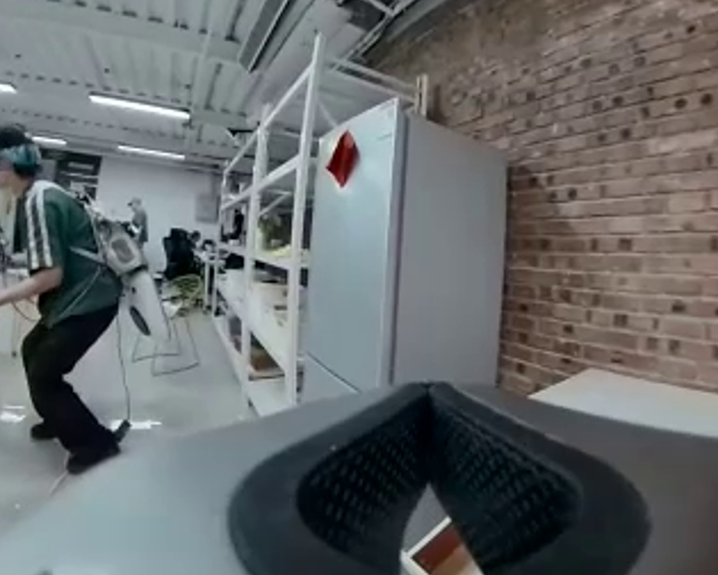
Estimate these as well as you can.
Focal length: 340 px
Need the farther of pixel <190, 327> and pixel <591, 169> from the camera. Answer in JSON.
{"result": "pixel <190, 327>"}
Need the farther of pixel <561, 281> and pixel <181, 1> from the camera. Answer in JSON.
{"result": "pixel <181, 1>"}
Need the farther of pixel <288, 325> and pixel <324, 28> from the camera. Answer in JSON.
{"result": "pixel <324, 28>"}
